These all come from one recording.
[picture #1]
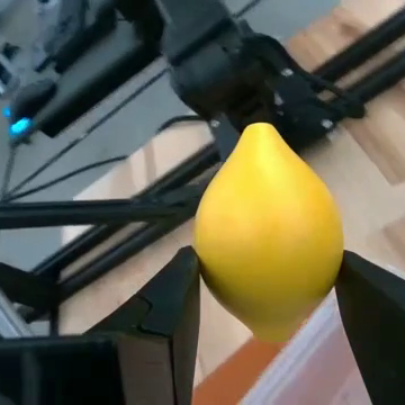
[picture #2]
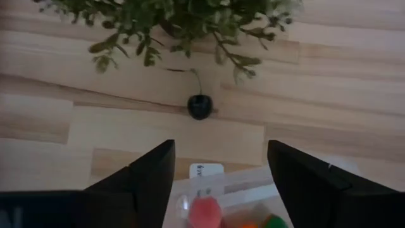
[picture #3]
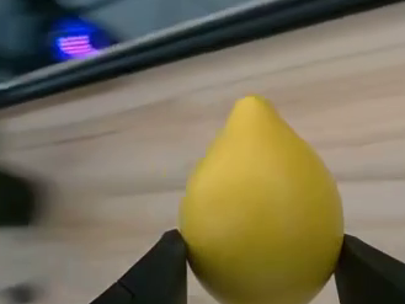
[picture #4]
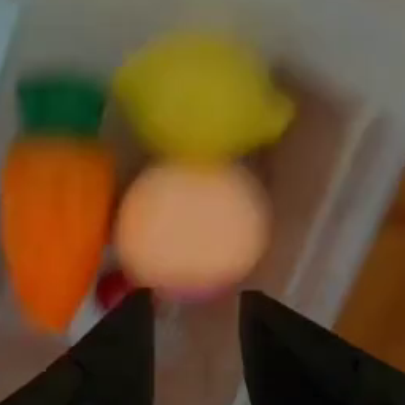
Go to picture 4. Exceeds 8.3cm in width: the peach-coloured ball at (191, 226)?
no
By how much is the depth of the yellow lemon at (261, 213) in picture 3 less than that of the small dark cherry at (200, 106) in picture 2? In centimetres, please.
11.0cm
